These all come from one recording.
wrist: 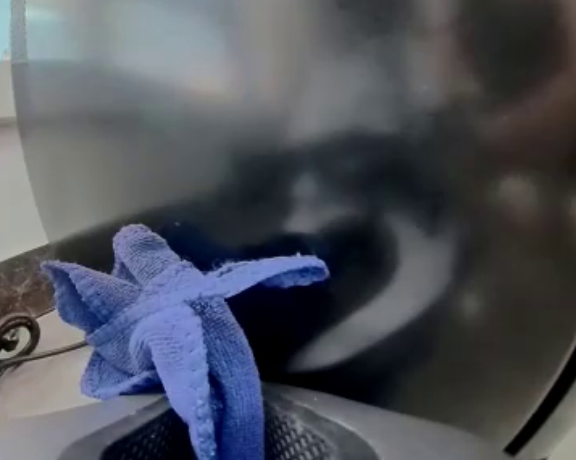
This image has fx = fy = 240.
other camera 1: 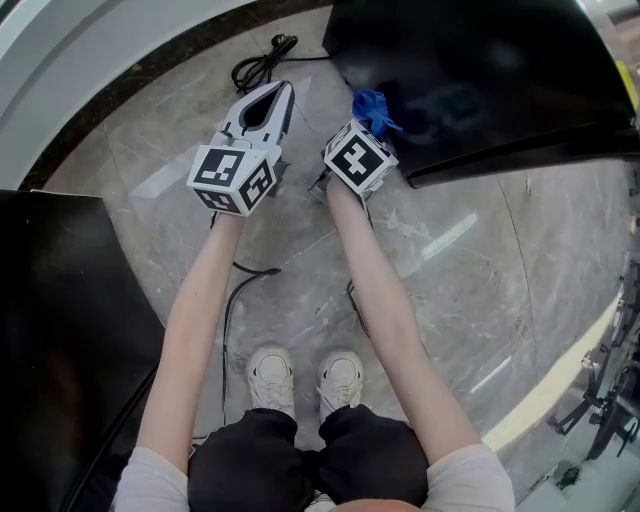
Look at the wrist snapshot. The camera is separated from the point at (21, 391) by 10.5 cm.
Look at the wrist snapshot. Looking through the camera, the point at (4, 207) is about 19.5 cm away.
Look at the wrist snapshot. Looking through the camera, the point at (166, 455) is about 4.6 cm away.
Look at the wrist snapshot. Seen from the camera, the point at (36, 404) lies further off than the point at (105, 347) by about 3.6 cm.
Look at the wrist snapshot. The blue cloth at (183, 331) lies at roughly 5.5 cm from the camera.
